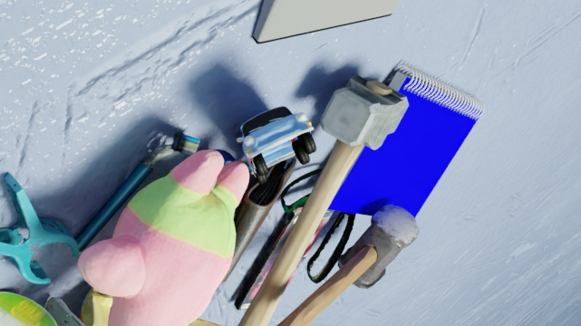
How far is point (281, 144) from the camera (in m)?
0.692
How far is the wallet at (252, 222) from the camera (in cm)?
81.6
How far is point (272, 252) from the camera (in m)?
0.968
